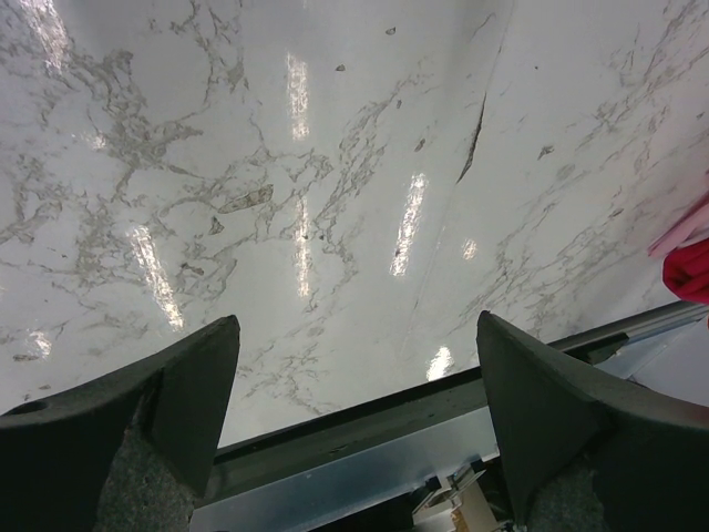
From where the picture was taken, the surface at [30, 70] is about thirteen centimetres away.
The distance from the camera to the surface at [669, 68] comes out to twenty-three centimetres.
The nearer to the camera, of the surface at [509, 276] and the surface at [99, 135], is the surface at [99, 135].
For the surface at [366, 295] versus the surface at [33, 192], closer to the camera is the surface at [33, 192].
